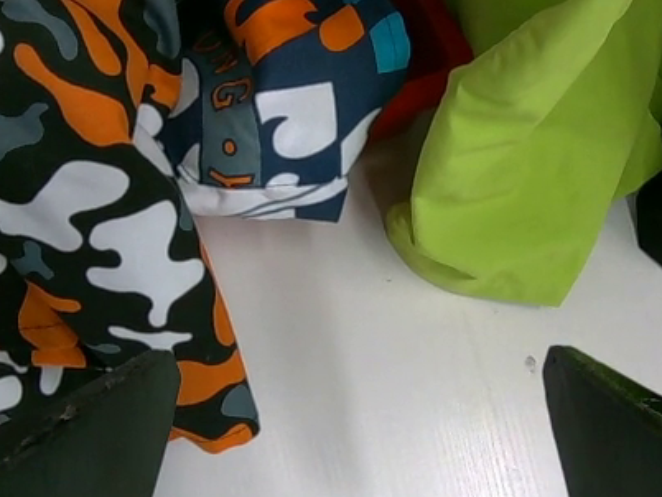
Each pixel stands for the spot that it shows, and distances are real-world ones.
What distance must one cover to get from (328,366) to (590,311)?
171mm

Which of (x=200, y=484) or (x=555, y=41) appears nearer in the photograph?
(x=555, y=41)

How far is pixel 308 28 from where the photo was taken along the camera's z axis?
0.277 metres

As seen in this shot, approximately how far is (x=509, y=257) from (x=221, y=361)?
0.532 ft

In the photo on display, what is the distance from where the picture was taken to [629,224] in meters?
0.422

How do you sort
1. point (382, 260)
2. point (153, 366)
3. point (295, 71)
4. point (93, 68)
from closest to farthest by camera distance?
point (153, 366) < point (93, 68) < point (295, 71) < point (382, 260)

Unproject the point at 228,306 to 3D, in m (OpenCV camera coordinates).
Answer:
(-0.058, 0.033, 0.365)

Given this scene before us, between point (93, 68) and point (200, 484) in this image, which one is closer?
point (93, 68)

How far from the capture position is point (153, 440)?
0.443 feet

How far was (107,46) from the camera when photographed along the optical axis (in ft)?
0.723

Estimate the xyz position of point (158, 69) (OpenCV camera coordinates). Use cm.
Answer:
(-7.1, -7.3, 27.4)

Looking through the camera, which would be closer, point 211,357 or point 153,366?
point 153,366

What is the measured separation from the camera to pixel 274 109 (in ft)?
0.894

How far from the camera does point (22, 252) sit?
0.238m

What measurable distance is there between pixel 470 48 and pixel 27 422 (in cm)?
30.8

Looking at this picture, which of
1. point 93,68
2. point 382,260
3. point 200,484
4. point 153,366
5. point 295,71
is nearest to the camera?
point 153,366

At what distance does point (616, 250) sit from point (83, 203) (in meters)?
0.334

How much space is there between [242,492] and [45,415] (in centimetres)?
25.1

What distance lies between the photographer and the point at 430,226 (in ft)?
1.002

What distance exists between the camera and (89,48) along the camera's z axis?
0.209m

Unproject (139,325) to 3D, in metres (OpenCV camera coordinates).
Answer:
(-0.074, 0.030, 0.250)

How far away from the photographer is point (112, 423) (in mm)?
113

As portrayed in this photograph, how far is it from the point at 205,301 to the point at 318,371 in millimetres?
118
